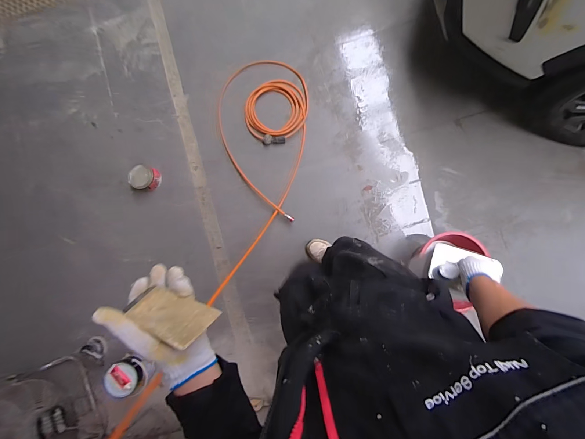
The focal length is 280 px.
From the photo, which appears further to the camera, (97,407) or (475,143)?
(97,407)

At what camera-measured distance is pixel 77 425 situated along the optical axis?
4.937 ft

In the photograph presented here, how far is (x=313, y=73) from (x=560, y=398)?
153.8 centimetres

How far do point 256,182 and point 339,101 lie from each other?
1.950 feet

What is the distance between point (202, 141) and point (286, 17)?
809 millimetres

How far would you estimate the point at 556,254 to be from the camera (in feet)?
4.202

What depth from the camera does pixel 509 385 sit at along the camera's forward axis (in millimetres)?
189

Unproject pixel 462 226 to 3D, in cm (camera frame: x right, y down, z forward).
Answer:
(84.0, 3.3, 134.2)

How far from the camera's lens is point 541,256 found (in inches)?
50.49

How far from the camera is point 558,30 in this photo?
804mm

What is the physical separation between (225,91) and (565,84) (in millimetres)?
1451

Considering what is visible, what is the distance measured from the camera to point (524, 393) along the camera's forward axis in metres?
0.179

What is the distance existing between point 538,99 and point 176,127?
1734mm

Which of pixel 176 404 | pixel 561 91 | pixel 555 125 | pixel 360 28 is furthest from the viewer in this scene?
pixel 360 28

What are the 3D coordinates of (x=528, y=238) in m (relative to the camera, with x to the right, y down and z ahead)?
(1.131, 0.090, 1.289)

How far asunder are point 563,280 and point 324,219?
1.171m

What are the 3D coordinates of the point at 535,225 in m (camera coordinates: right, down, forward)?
(1.161, 0.027, 1.288)

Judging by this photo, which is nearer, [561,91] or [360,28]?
[561,91]

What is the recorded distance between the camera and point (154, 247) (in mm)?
1615

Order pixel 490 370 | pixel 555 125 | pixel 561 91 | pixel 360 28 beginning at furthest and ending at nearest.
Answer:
pixel 360 28 → pixel 555 125 → pixel 561 91 → pixel 490 370

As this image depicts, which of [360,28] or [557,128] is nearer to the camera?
[557,128]

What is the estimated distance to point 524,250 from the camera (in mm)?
1292

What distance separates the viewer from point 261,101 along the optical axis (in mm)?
1457
